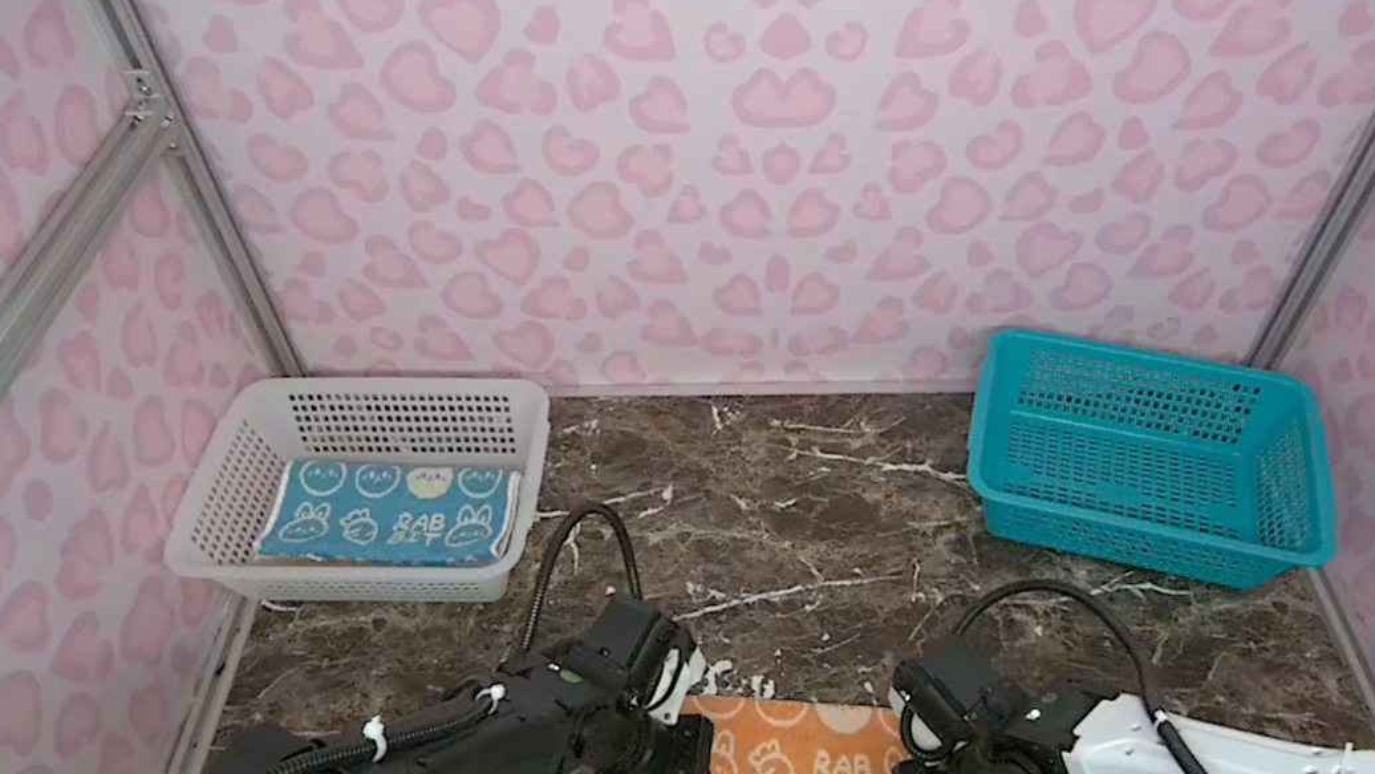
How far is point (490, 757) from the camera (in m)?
0.578
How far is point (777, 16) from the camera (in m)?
0.925
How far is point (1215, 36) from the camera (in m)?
0.937
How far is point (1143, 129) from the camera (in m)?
1.009
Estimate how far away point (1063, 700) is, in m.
0.652
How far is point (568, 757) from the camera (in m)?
0.661
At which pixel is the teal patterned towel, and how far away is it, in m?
(319, 509), 1.071 m
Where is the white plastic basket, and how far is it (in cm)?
(397, 486), 108.7 cm
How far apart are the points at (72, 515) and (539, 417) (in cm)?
43.4
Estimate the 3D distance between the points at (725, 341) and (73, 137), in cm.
67.8
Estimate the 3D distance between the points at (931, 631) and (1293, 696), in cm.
35.1
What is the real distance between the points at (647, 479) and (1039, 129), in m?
0.562
